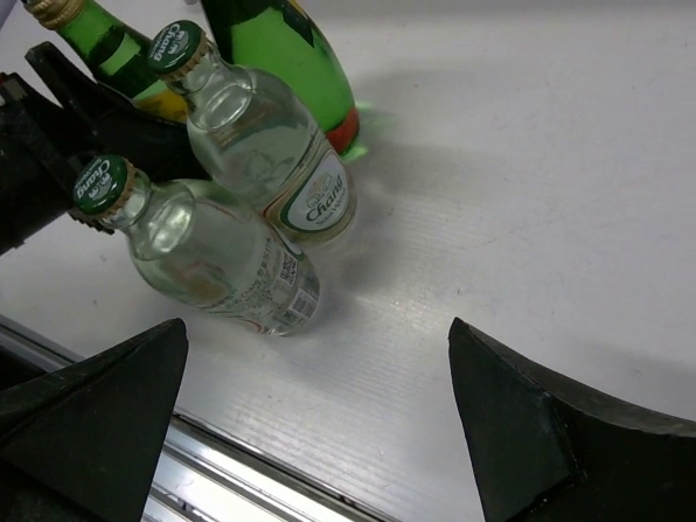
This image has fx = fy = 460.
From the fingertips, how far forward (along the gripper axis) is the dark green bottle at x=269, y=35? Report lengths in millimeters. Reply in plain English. In the gripper's forward direction, the gap from the tips to the dark green bottle at x=269, y=35 measures 175 mm.
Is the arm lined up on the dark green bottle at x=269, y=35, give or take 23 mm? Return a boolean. false
